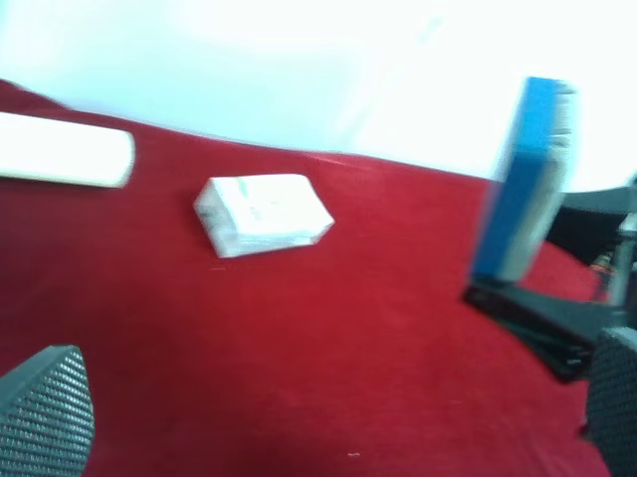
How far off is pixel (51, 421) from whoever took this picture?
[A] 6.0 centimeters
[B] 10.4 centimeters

B

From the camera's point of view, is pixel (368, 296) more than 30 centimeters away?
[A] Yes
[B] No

A

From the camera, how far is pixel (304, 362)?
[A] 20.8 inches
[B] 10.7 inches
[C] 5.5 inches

A

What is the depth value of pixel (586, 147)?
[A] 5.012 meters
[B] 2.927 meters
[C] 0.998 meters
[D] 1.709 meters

C

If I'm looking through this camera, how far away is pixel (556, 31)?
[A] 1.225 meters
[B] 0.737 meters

B

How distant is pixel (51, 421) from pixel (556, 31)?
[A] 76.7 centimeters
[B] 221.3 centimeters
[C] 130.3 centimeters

A

